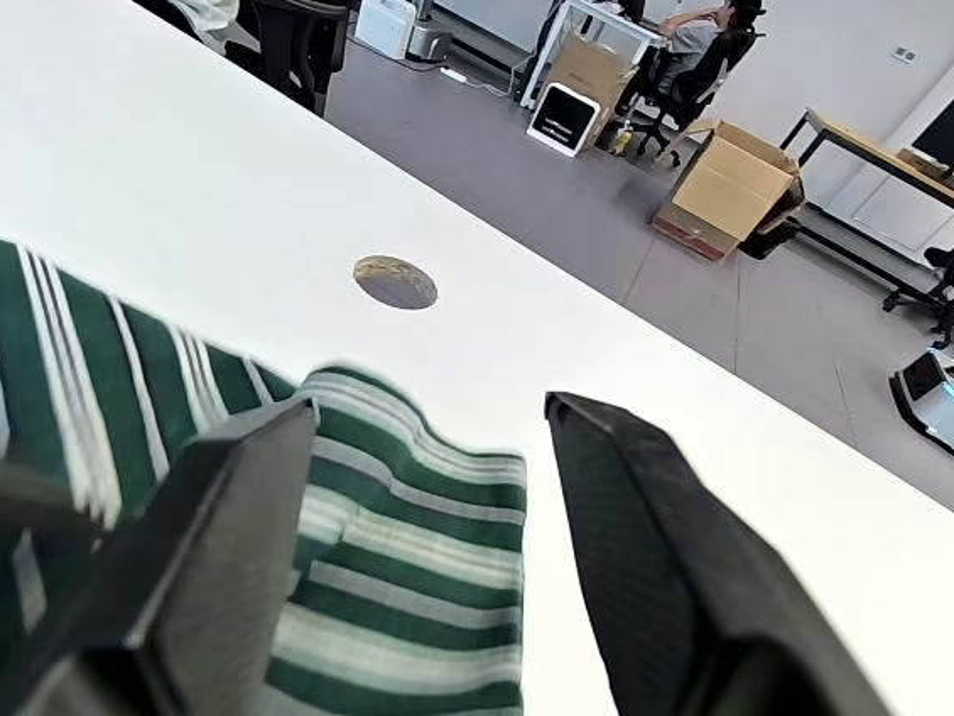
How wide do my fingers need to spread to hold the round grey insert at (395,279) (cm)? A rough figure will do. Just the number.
5
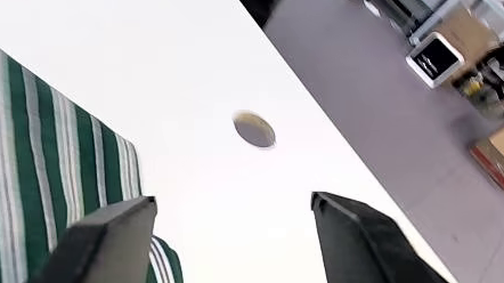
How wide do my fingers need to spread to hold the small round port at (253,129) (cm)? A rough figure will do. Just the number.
5
